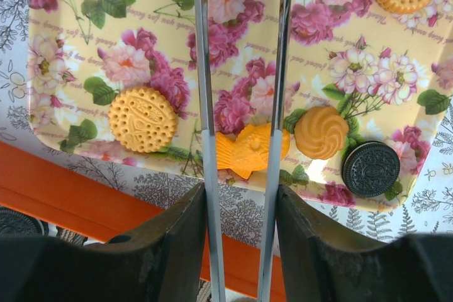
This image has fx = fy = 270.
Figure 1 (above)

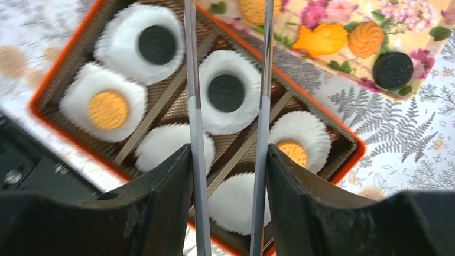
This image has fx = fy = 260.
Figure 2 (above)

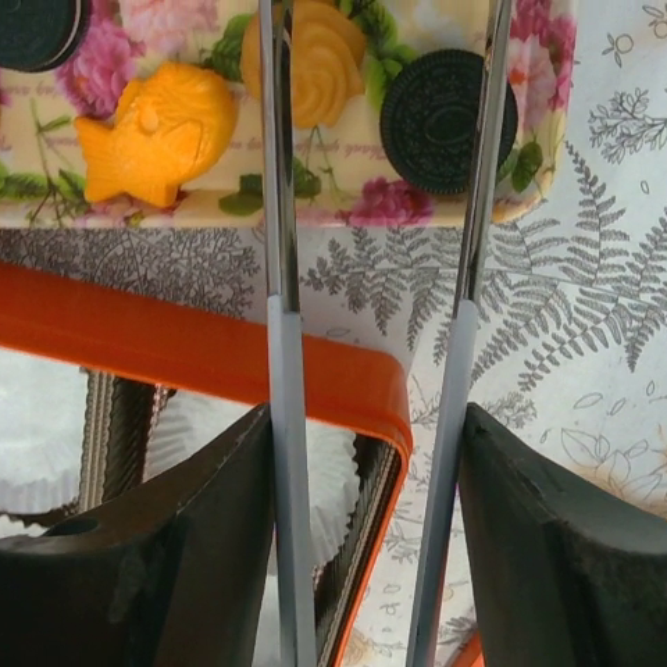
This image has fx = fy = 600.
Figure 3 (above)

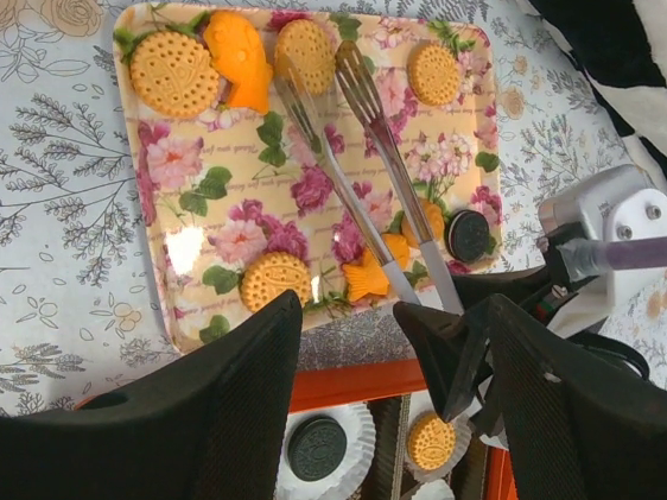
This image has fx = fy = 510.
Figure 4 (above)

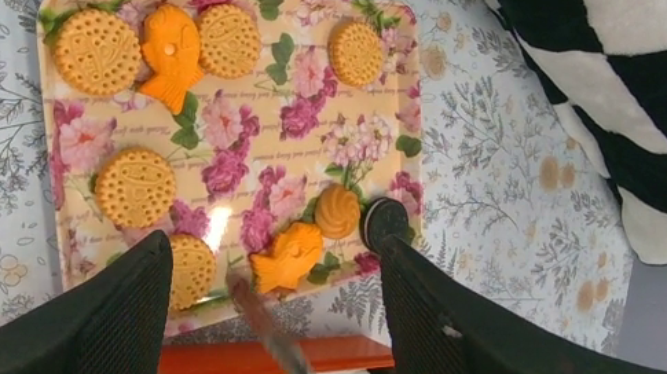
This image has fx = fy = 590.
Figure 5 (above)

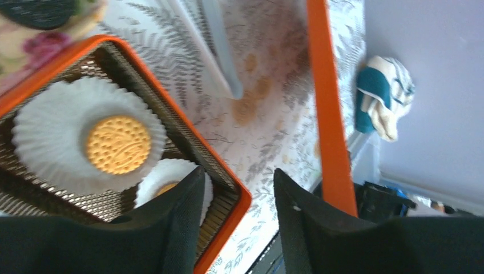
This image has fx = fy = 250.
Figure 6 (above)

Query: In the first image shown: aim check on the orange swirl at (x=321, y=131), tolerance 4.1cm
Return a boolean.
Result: false
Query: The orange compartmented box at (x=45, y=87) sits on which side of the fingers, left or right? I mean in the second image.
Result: left
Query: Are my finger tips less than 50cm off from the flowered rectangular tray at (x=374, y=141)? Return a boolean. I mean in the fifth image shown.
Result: true
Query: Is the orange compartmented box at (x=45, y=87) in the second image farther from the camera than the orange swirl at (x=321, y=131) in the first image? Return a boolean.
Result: true
